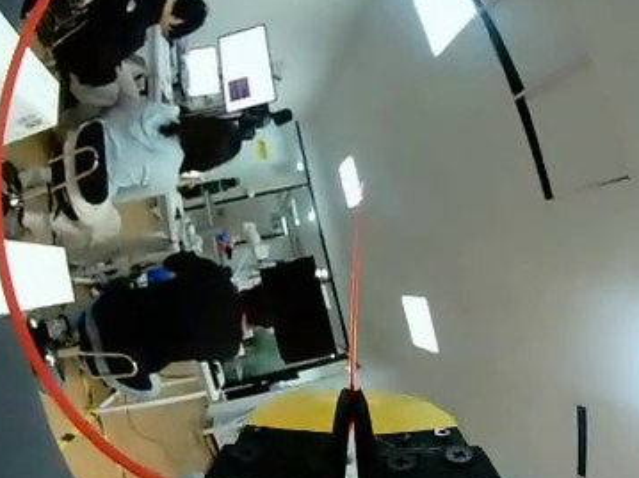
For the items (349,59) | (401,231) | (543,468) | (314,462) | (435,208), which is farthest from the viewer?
(349,59)

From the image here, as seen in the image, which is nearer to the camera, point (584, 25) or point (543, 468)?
point (584, 25)

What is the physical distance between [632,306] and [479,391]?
1.793 m

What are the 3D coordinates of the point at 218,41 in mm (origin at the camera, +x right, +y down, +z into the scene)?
(-748, -1386, 2338)

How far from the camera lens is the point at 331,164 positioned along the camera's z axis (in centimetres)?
511.4

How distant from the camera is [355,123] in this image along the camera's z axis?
14.520ft

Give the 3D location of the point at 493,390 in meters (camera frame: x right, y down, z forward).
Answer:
(1.348, 1.212, 2.562)

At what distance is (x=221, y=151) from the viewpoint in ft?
4.669

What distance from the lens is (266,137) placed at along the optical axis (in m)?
5.077

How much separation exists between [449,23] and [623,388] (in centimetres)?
249.5

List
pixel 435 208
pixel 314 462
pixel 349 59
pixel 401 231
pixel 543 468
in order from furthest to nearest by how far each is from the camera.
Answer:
pixel 349 59 → pixel 401 231 → pixel 435 208 → pixel 543 468 → pixel 314 462

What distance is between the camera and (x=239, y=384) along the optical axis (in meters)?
5.565

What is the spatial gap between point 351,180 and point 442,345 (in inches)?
100.44

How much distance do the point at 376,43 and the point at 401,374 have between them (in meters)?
3.882

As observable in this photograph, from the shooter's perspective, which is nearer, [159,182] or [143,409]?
[159,182]

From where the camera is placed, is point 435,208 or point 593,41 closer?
point 593,41

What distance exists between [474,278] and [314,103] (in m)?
4.080

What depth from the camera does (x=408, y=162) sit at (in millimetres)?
3309

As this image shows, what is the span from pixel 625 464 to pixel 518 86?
2.268 meters

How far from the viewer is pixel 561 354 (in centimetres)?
179.9

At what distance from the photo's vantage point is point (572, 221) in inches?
62.99

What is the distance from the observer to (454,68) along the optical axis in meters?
2.283

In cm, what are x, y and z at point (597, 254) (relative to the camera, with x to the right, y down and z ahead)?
(134.8, 9.1, 146.9)
